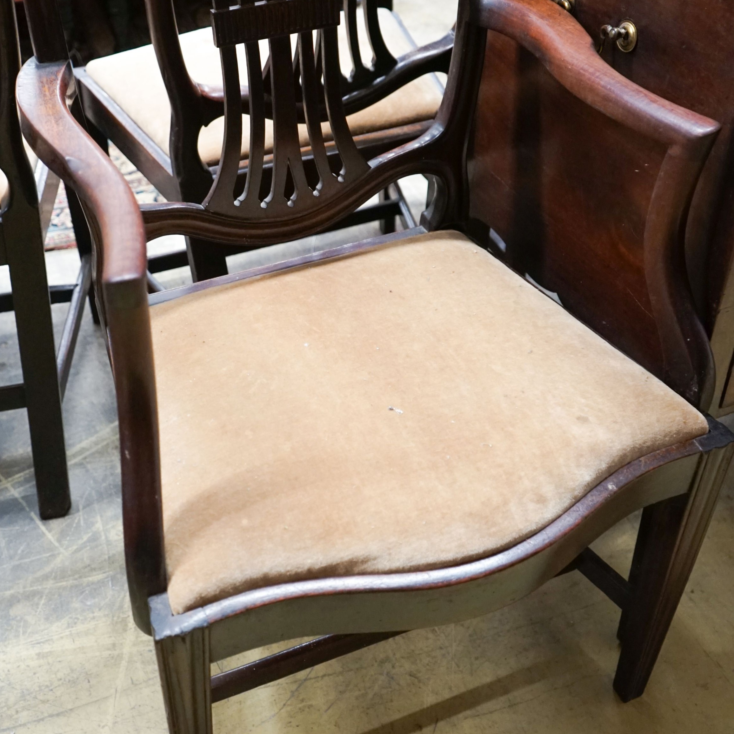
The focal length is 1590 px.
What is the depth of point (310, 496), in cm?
137.4
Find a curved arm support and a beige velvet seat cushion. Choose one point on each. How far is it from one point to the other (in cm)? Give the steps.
Curved arm support: at (116, 308), depth ≈ 121.2 cm
Beige velvet seat cushion: at (382, 416), depth ≈ 144.7 cm
Offset across the image ≈ 23.5 cm
Depth offset = 144.7 - 121.2 = 23.5 cm
Distance = √(offset across the image² + depth offset²) = √(23.5² + 23.5²) = 33.2 cm
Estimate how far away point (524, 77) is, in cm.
164.5
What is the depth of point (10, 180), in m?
1.723
